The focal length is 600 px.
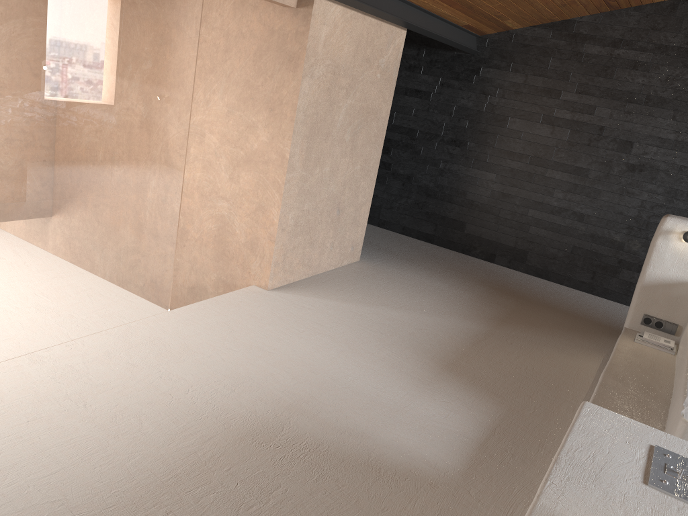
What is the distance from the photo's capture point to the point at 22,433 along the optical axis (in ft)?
8.13

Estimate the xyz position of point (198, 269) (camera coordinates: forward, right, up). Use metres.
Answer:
(4.86, -1.19, -0.11)

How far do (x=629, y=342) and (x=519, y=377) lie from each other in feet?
3.33

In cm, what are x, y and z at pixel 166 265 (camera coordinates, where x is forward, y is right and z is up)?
(371, -111, -5)

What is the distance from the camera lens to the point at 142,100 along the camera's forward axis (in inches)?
125

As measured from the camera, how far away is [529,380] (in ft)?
12.7

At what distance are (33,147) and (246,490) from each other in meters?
1.81

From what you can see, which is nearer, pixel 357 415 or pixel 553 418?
pixel 357 415

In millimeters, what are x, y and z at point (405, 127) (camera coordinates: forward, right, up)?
(6804, 702, 1470)

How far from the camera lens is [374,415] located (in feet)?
10.2

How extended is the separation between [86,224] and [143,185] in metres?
0.40

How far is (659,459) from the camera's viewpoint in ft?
6.84

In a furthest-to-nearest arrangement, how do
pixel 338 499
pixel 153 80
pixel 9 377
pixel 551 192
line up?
pixel 551 192
pixel 153 80
pixel 9 377
pixel 338 499

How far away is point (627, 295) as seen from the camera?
5.95 meters

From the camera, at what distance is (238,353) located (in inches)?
138

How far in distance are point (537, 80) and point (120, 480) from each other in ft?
17.6

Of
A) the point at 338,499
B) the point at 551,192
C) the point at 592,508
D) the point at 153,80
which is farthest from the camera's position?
the point at 551,192

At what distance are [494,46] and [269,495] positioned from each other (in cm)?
525

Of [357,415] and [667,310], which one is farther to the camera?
[667,310]

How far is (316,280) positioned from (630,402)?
2.51 m

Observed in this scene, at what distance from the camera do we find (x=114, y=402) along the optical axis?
2.80 meters

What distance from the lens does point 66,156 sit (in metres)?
2.90

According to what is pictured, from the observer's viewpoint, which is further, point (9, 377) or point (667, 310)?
point (667, 310)
